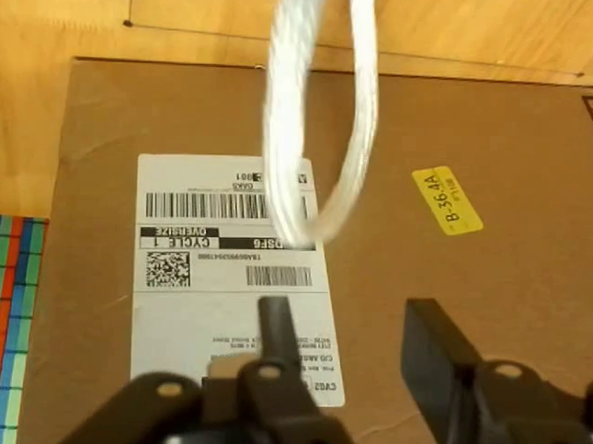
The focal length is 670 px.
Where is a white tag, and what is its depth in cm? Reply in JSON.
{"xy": [214, 263], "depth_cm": 35.6}
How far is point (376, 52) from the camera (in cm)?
44.1
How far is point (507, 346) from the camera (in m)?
0.351
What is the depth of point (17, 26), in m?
0.417
